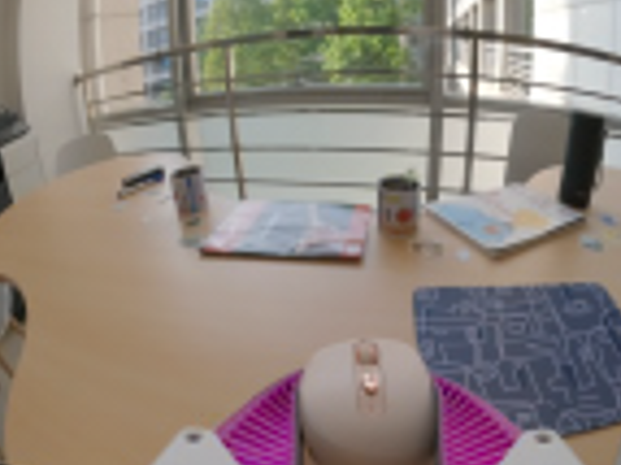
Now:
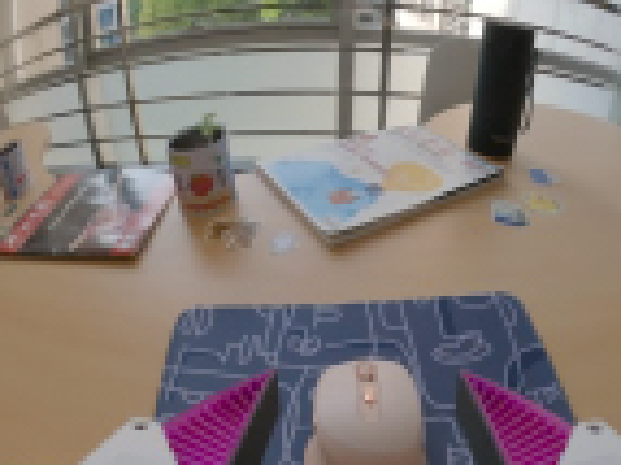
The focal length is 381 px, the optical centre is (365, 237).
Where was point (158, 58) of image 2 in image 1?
[261, 110]
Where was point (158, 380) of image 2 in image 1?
[412, 325]
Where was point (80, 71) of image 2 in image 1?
[180, 113]
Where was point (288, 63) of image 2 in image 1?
[385, 124]
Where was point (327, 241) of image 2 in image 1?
[492, 254]
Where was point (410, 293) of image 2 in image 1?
[545, 280]
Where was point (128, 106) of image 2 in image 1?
[232, 151]
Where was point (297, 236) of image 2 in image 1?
[470, 251]
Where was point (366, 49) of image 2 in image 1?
[454, 115]
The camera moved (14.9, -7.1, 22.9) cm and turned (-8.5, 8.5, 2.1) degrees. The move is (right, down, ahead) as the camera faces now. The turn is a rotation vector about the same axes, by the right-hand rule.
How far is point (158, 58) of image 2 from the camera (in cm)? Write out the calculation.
Match in image 1: (261, 110)
Lens distortion: too large to triangulate
Depth ≈ 156.2 cm
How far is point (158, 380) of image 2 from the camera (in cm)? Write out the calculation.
Match in image 1: (412, 325)
Lens distortion: too large to triangulate
Depth ≈ 24.5 cm
